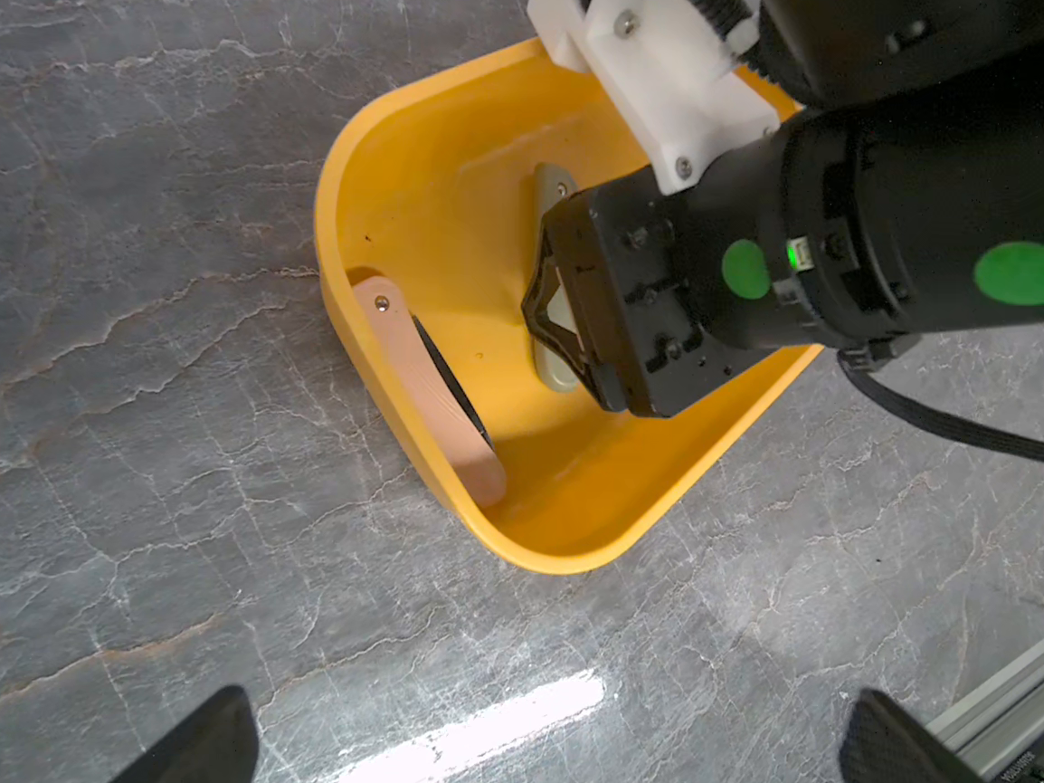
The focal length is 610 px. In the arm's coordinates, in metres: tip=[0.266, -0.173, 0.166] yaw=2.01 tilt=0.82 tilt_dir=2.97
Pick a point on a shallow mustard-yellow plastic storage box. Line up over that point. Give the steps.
Shallow mustard-yellow plastic storage box: at (428, 216)
Spot straight below the gripper: (317, 590)
Error right in the image ≈ 0.035 m
Error up in the image ≈ 0.144 m
Image right, in the arm's axes = (cos(yaw), sin(yaw)) = (cos(2.01), sin(2.01)) = (-0.425, 0.905)
Image up, in the arm's axes = (-sin(yaw), cos(yaw)) = (-0.905, -0.425)
Move = error right × image right + error up × image up = 0.035 × (-0.425, 0.905) + 0.144 × (-0.905, -0.425) = (-0.145, -0.030) m
New position = tip + move = (0.266, -0.173) + (-0.145, -0.030) = (0.121, -0.203) m
Length of the move = √((-0.145)² + (-0.030)²) = 0.148 m
Already lined up (within 0.02 m)? 0.148 ≥ 0.02, so no
